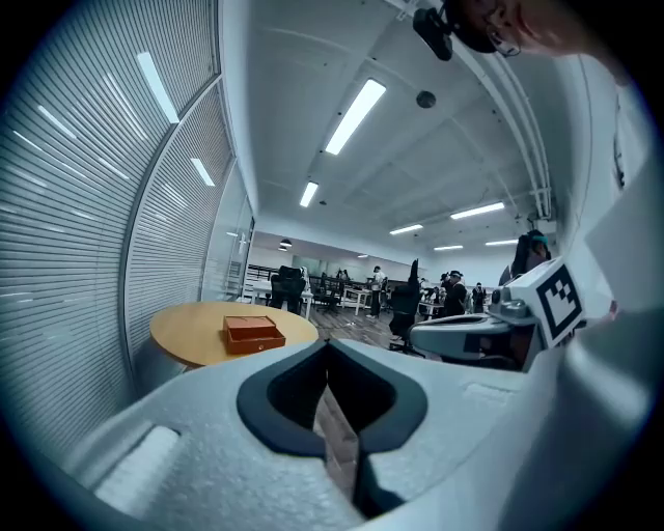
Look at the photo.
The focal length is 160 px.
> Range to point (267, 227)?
~4.662 m
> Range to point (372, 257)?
~5.942 m
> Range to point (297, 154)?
~3.066 m
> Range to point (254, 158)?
~2.442 m
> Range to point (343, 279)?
~5.509 m
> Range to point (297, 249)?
~5.609 m
